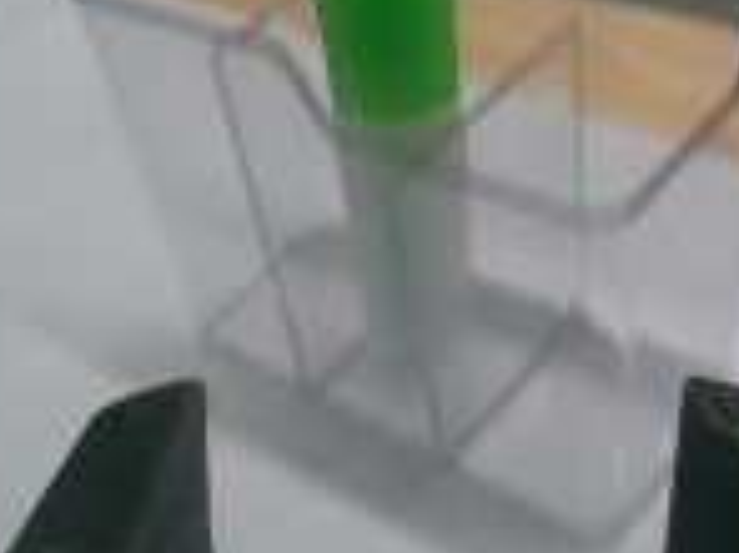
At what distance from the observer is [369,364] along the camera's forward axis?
0.807ft

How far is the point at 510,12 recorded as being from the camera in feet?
0.80

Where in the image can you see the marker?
[389,82]

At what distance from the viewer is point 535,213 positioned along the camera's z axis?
183 millimetres

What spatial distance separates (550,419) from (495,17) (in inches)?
3.58

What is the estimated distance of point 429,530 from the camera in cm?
23.5

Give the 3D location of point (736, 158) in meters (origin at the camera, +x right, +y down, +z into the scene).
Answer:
(0.065, -0.020, 0.199)

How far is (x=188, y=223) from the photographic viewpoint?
0.26 meters

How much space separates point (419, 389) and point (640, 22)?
88 millimetres

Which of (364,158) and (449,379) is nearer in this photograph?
(364,158)

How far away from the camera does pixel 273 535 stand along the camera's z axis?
241 millimetres

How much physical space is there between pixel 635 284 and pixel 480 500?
0.07 metres

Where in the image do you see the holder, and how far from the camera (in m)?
[676,223], 0.189 m

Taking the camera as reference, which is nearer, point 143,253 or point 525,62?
point 525,62

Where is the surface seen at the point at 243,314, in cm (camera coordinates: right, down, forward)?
(-3.1, 1.0, 26.9)

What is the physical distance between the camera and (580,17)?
9.39 inches

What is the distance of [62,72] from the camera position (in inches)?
16.60

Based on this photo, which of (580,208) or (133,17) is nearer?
(580,208)

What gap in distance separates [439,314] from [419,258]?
0.59 inches
